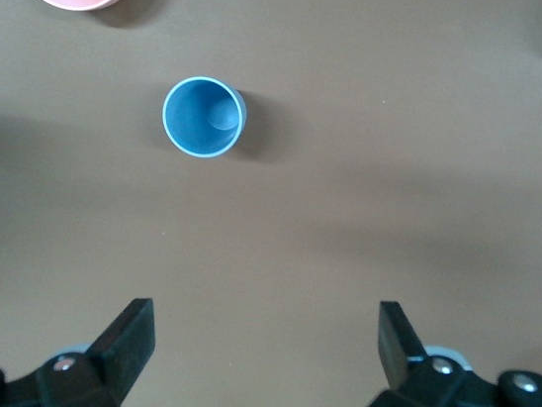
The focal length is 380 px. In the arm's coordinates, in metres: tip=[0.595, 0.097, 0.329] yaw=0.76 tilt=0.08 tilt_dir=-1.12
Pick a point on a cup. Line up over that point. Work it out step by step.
Cup: at (204, 109)
Going straight down, the gripper lands at: (290, 168)
Gap right in the picture ≈ -0.105 m
Gap up in the picture ≈ 0.077 m
Picture right, in the arm's axes = (cos(yaw), sin(yaw)) = (cos(0.76), sin(0.76)) = (0.725, 0.689)
Picture up, in the arm's axes = (-sin(yaw), cos(yaw)) = (-0.689, 0.725)
Move = gap right × picture right + gap up × picture up = -0.105 × (0.725, 0.689) + 0.077 × (-0.689, 0.725) = (-0.129, -0.017) m
Target = tip + move = (0.595, 0.097) + (-0.129, -0.017) = (0.466, 0.080) m
Distance to move = √((-0.129)² + (-0.017)²) = 0.130 m
Lined up before moving (within 0.02 m)? 0.130 ≥ 0.02, so no
